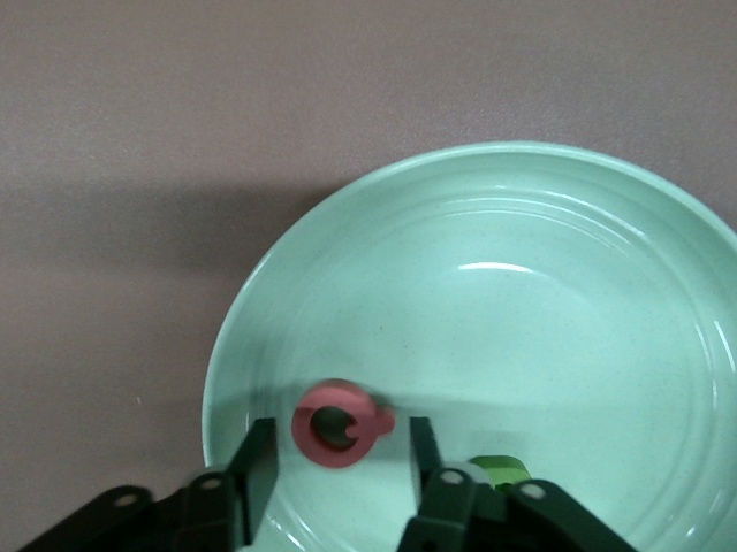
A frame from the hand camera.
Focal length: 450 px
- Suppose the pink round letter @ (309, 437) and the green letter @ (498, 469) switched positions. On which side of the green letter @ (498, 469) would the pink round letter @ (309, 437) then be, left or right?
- right
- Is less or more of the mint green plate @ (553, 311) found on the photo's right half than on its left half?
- more
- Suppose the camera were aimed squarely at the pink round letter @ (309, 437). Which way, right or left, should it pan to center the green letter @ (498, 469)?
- right
